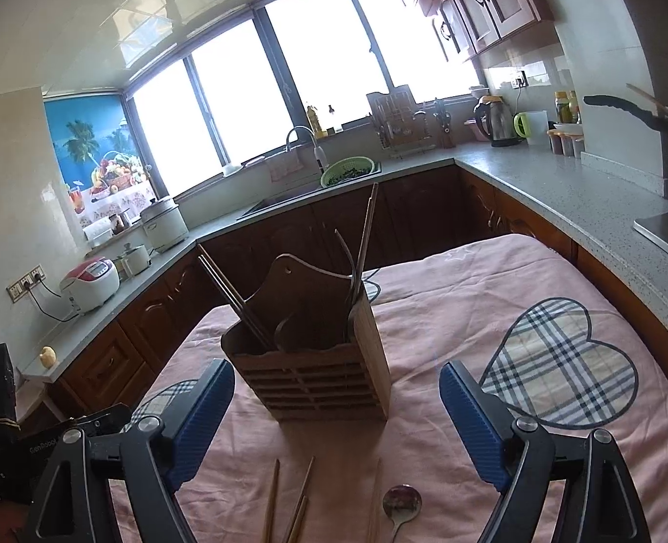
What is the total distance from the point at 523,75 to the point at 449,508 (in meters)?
1.87

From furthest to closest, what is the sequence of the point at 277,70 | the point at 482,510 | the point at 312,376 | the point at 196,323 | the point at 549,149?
1. the point at 277,70
2. the point at 196,323
3. the point at 549,149
4. the point at 312,376
5. the point at 482,510

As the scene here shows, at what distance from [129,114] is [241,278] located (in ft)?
5.79

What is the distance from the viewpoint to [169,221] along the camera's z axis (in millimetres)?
1587

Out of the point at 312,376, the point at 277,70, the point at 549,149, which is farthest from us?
the point at 277,70

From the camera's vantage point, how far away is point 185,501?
9.65 inches

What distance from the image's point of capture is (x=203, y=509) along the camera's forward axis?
0.23 m

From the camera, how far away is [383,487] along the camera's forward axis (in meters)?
0.22

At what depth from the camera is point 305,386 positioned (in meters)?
0.29

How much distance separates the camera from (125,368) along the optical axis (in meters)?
0.94

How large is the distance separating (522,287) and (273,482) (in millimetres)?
426

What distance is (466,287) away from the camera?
0.45m

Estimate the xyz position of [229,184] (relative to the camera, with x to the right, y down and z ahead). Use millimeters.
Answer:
(-724, -607, 1942)

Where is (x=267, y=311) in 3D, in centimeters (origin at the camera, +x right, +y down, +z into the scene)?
(-7.4, 4.4, 32.8)

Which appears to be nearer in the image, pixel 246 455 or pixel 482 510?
pixel 482 510

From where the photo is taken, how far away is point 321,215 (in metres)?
1.42

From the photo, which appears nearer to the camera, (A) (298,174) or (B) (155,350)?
(B) (155,350)

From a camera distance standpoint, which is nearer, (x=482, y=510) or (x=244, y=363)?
(x=482, y=510)

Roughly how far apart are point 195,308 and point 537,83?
84.15 inches

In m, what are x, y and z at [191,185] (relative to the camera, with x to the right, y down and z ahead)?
(-1.092, -0.664, 2.070)

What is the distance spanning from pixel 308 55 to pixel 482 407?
7.022 feet

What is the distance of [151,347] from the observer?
43.36 inches

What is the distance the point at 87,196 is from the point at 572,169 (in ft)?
7.83
